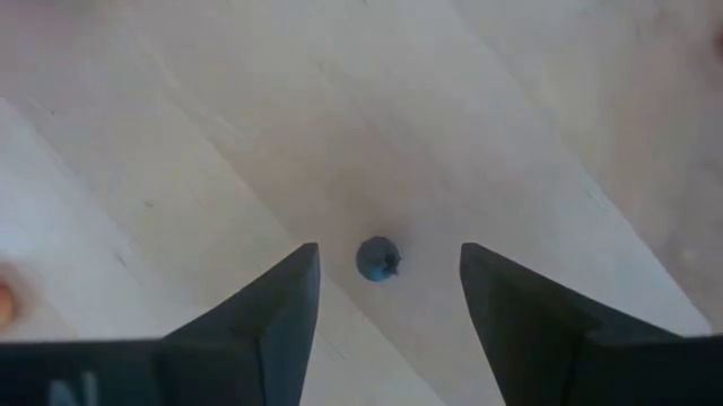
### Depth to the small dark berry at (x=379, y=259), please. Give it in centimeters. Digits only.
12.6

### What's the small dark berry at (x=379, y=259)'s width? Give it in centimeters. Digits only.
1.5

